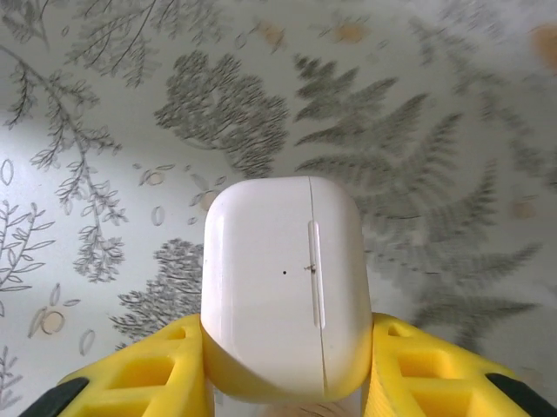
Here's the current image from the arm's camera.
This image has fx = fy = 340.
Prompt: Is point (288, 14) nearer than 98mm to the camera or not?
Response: no

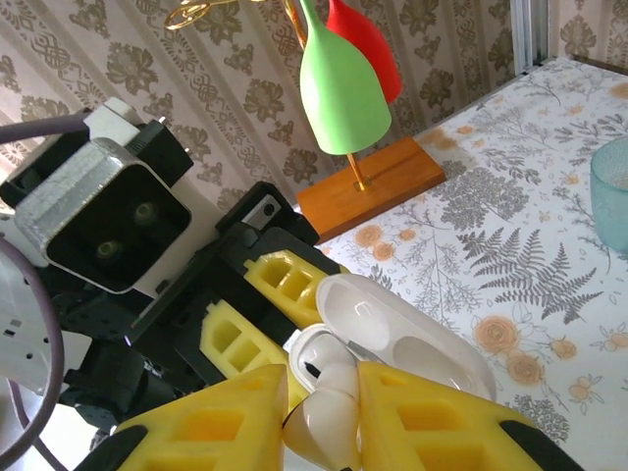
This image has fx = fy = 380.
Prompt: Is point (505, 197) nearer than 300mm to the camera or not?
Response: no

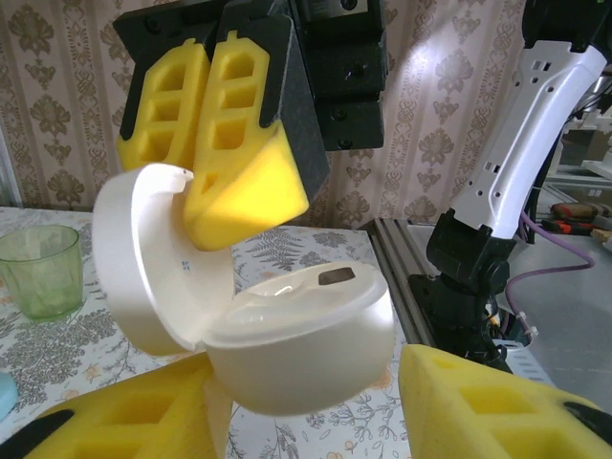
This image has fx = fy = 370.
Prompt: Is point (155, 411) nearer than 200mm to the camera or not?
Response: yes

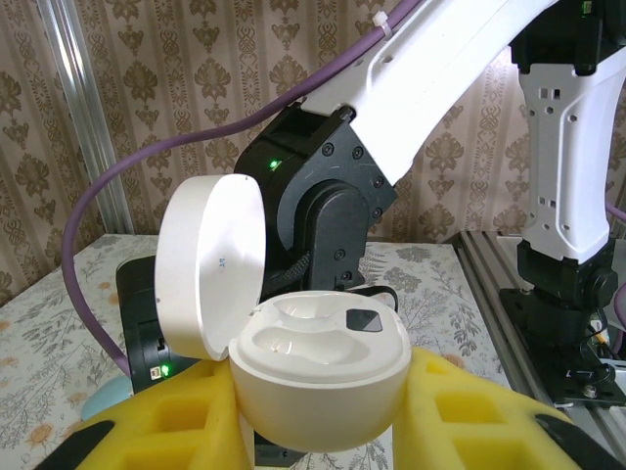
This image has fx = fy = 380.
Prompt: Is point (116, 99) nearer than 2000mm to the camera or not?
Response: yes

